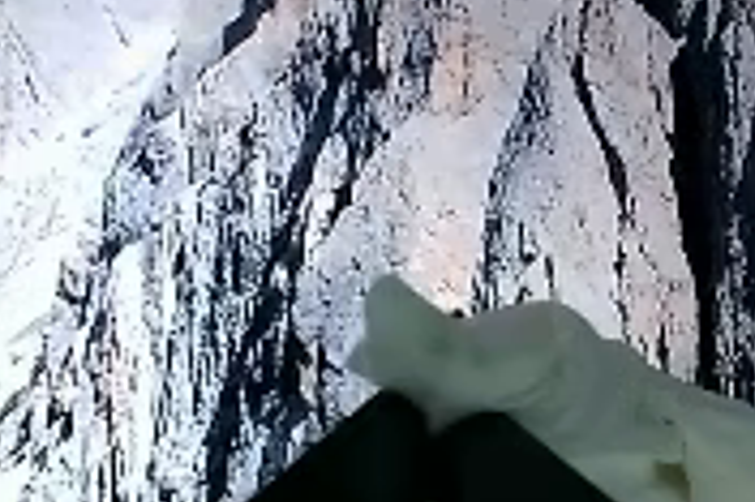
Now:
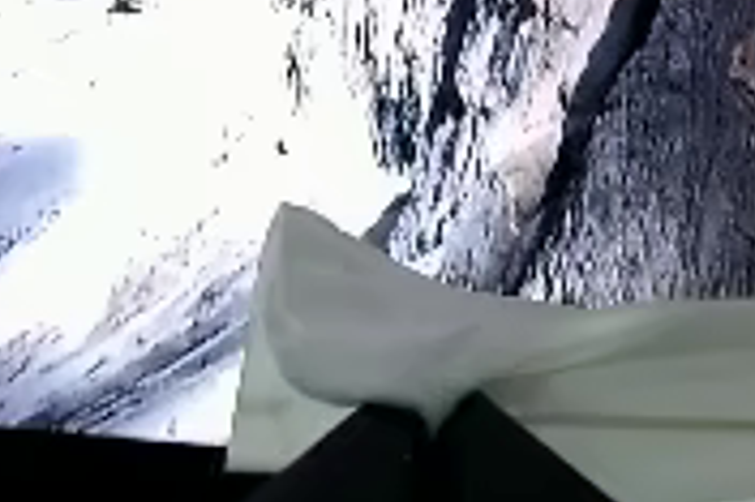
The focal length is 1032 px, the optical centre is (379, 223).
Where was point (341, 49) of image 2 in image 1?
[82, 499]
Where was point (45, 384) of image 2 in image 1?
out of view
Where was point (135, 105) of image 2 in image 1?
out of view
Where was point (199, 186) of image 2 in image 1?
out of view
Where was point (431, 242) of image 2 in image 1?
out of view
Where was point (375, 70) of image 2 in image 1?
out of view
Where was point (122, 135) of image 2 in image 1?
out of view
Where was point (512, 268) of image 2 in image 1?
out of view
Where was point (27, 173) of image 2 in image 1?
out of view
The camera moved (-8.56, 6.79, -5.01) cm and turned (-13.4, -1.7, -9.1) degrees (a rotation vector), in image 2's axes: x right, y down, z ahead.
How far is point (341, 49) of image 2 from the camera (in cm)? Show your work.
In image 1: (82, 499)
Lens distortion: small
Without the rotation = (82, 499) rotated by (13.4, 1.7, 9.1) degrees = (103, 205)
Shift in x = 103 - 341 = -238 px
Pixels from centre = 103 - 379 = -276 px
Depth = (focal length * move right - pixels from centre * move ahead) / shift = (1032 * (-8.56) - (-276) * (-5.01)) / (-238) = (-8833.92 - 1382.76) / (-238) = -10216.68 / (-238) = 42.9 cm
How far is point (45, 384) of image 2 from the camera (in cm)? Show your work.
In image 1: out of view, so can't triangulate
Depth by eye: about 41.5 cm
